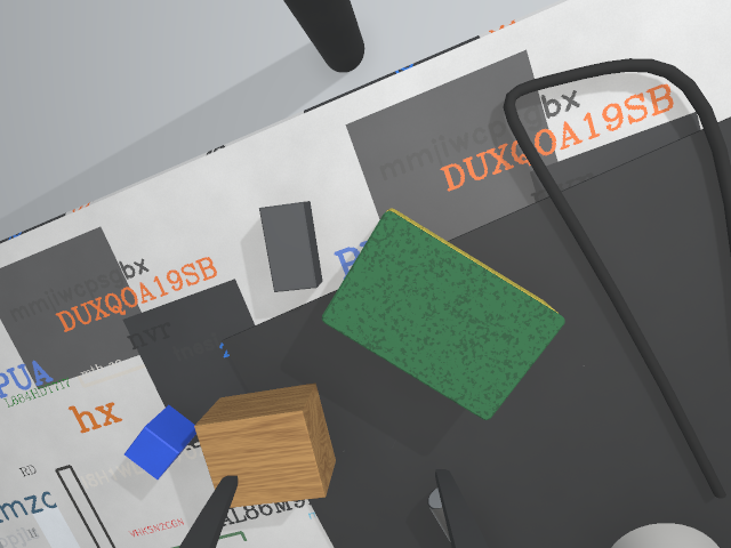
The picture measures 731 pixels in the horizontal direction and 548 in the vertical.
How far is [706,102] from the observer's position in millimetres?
189

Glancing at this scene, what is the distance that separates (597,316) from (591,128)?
98 millimetres

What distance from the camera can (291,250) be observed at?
21.6cm

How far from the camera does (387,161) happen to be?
0.218 m

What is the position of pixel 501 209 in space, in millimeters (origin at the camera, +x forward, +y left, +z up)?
(216, -73, 34)

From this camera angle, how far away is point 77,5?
2.934 ft

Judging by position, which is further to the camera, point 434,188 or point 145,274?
point 145,274

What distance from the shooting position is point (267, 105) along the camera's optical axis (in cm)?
89.4

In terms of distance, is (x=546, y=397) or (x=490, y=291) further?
(x=546, y=397)

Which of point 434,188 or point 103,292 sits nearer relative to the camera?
point 434,188

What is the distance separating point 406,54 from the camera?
33.14 inches

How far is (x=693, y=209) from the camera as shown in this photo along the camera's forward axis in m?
0.204

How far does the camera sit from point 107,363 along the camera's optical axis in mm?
263

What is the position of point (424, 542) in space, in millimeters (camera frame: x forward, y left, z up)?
(262, -38, -173)

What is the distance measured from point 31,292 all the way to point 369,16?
0.821 meters

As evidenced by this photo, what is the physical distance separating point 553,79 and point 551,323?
0.117 metres

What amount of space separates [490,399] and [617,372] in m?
0.080

